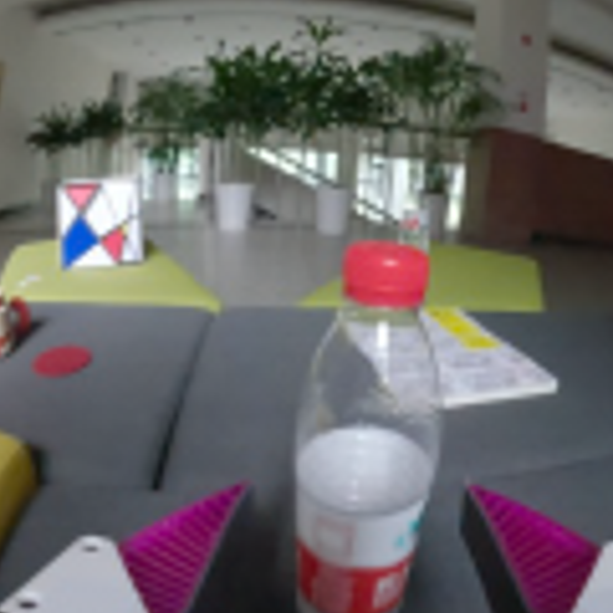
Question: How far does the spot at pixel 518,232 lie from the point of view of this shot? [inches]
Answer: 169 in.

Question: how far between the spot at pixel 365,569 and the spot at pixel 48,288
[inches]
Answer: 36 in.

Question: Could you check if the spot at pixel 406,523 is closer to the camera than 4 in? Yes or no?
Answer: No.

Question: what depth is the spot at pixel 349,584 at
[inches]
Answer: 7 in.

